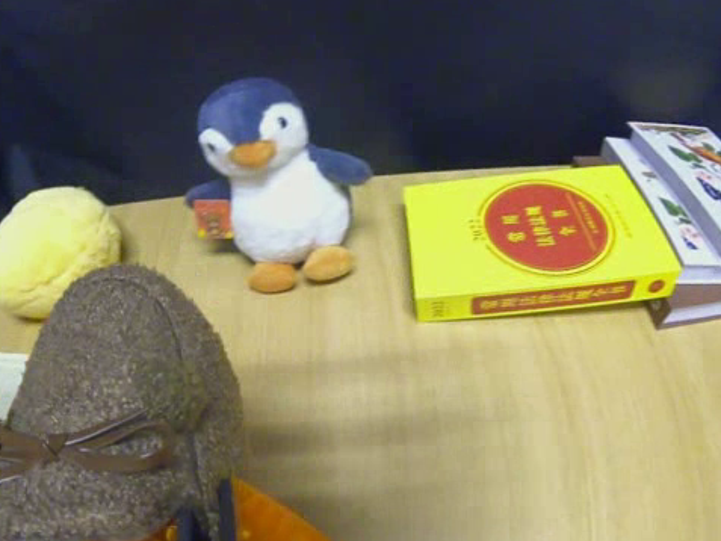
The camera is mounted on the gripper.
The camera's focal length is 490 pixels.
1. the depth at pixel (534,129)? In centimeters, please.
62.9 cm
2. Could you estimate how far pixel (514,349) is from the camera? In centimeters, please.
42.6 cm
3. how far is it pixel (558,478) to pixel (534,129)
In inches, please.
19.4 in
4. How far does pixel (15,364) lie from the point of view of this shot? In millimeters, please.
243 mm
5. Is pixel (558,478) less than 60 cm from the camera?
yes
